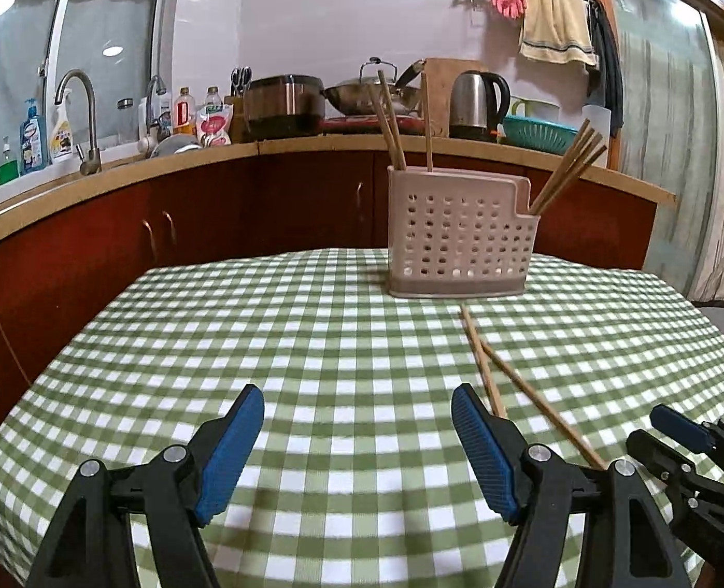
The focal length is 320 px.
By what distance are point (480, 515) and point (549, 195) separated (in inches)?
13.35

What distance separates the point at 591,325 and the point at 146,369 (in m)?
0.499

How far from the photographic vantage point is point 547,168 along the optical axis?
0.589 meters

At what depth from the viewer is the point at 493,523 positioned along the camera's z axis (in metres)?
0.137

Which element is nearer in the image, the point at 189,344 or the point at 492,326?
the point at 189,344

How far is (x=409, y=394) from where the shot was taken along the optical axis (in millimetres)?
238

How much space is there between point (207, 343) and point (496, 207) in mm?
339

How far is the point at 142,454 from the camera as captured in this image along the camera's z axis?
165 mm

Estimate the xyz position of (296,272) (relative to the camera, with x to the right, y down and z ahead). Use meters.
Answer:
(-0.093, -0.031, 0.445)

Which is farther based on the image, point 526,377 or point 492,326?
point 492,326

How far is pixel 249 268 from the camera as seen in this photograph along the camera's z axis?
45.7cm

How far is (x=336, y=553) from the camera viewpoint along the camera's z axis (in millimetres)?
127

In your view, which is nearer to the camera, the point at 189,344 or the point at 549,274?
the point at 189,344

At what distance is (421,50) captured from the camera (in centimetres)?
100.9

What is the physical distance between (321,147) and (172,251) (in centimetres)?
45.4

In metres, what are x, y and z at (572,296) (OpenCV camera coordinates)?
(0.300, 0.000, 0.385)

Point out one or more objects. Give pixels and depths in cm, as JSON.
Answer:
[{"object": "kettle", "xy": [478, 104], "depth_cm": 76.0}, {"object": "kitchen counter", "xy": [203, 161], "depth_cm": 66.0}, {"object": "table", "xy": [307, 337], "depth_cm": 30.5}, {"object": "white perforated utensil holder", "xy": [460, 236], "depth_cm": 34.3}]

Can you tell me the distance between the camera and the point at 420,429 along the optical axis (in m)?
0.206
